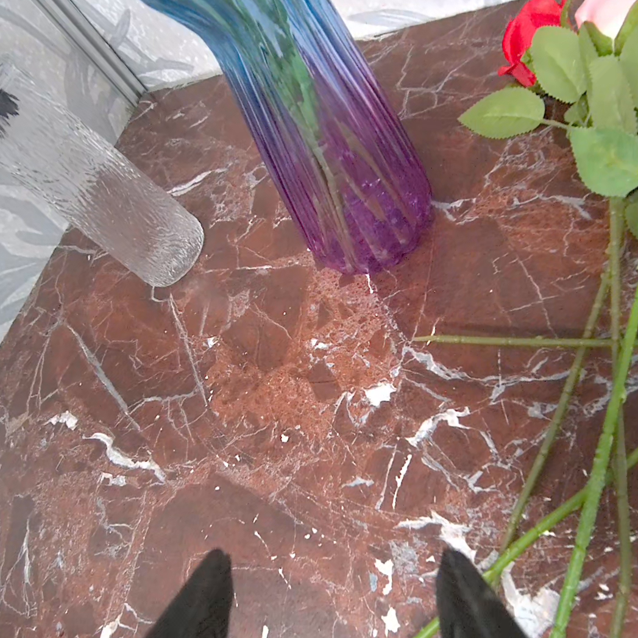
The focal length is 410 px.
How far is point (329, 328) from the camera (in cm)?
32.8
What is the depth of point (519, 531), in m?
0.221
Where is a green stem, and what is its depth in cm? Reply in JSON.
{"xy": [598, 303], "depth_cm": 23.4}
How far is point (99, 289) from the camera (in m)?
0.500
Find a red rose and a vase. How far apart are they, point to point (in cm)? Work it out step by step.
Red rose: pixel (541, 11), depth ≈ 29.8 cm
Vase: pixel (17, 123), depth ≈ 29.6 cm
Gap across the image ≈ 38.6 cm
Depth gap = 29.8 - 29.6 = 0.2 cm
Total distance = √(gap across the image² + depth gap²) = √(38.6² + 0.2²) = 38.6 cm
